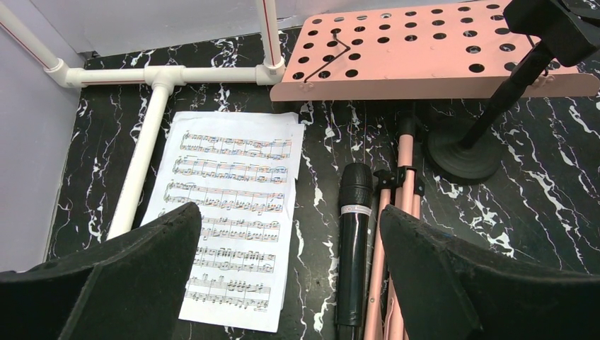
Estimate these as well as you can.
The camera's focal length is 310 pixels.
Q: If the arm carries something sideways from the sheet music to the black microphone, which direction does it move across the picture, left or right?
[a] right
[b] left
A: a
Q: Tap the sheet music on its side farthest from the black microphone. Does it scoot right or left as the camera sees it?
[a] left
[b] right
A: b
